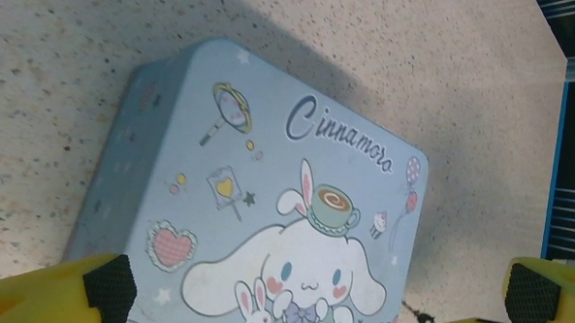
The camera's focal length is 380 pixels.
From the lens, the pastel tin near [243, 185] is about 15 cm away.
The left/right displacement of the pastel tin near [243, 185] relative to the tool tip is 3 cm left.
